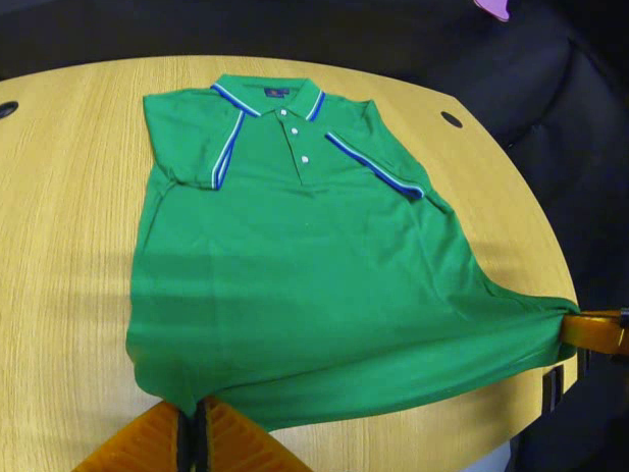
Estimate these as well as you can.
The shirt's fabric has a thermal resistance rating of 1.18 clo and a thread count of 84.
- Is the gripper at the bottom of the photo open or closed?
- It is closed, with its fingertips together on the edge of the fabric.
- Q: distance between the green shirt seen at column 301, row 284 and the collar seen at column 278, row 98, in inches?
- 12.7 inches
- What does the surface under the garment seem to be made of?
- Light-coloured wood or wood laminate
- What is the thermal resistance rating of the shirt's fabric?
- 1.18 clo
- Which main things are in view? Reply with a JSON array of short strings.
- ["green polo shirt", "wood-look tabletop", "orange gripper fingers", "second orange gripper at the right edge", "black material in the background", "small pink object at the top edge"]
